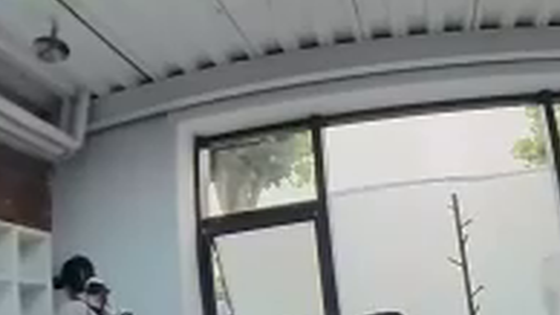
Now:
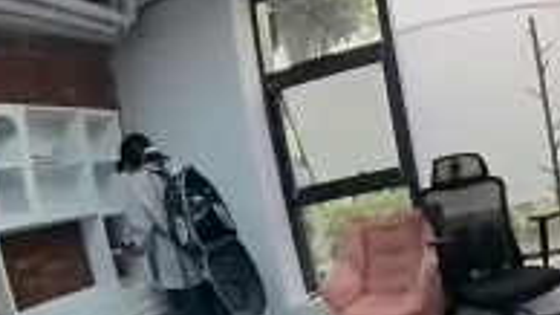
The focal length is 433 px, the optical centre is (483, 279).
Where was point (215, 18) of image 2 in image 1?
[159, 157]
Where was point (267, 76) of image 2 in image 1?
[202, 221]
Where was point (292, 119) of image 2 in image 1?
[223, 266]
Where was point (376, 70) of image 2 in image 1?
[309, 227]
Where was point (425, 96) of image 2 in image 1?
[354, 257]
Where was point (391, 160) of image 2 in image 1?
[316, 314]
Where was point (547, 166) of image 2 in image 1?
out of view
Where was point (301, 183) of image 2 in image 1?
out of view
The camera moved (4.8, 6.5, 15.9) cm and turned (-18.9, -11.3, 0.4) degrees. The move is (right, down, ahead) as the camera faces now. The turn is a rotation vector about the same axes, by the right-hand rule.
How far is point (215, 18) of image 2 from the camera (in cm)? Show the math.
Same point in image 1: (159, 157)
Lens distortion: too large to triangulate
Depth ≈ 240.0 cm
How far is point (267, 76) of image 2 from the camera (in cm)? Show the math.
Same point in image 1: (202, 221)
Lens distortion: too large to triangulate
Depth ≈ 270.0 cm
